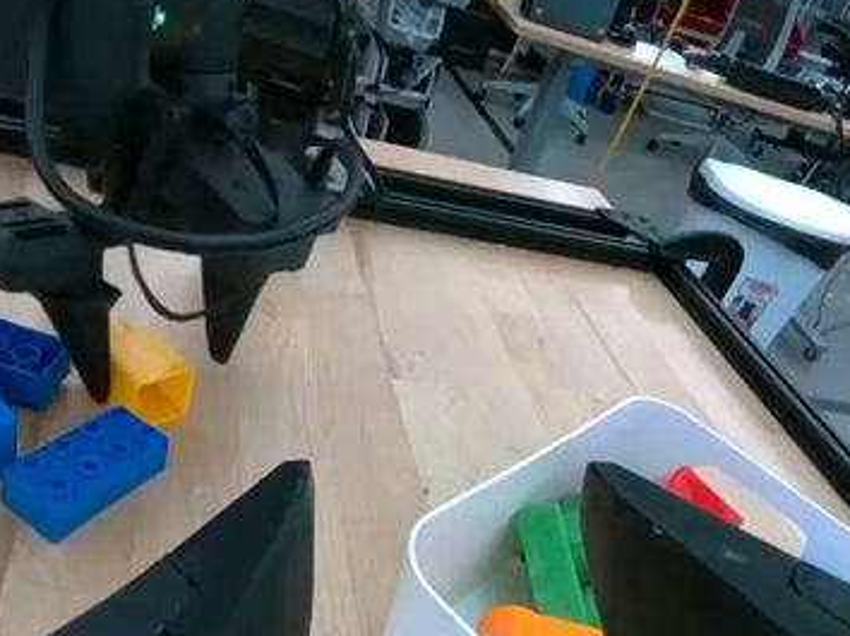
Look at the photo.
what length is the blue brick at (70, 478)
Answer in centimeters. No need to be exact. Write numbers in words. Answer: Six centimetres
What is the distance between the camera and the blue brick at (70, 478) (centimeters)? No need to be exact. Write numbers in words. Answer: Thirty-two centimetres
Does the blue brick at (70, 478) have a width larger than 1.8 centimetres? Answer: Yes
